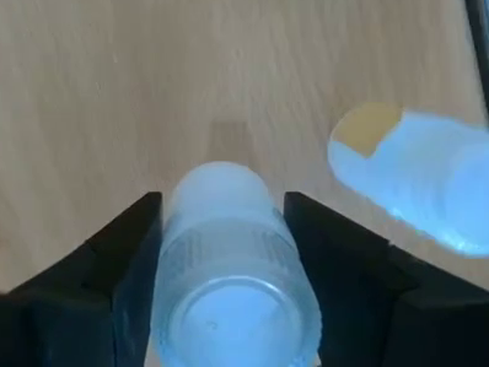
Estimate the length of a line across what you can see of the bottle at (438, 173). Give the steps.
Physical size: about 3.1 cm
Edge pixels: (425, 233), (451, 119)
Apparent size = sqrt((451 - 425)^2 + (233 - 119)^2) = 117 px
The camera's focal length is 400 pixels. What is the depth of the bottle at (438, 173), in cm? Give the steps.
Depth = focal length * physical size / apparent size = 400 * 3.1 / 117 = 10.6 cm
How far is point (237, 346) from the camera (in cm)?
7.0
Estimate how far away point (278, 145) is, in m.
0.152
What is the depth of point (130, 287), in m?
0.069
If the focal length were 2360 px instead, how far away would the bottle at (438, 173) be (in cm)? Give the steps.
Depth = focal length * physical size / apparent size = 2360 * 3.1 / 117 = 62.5 cm
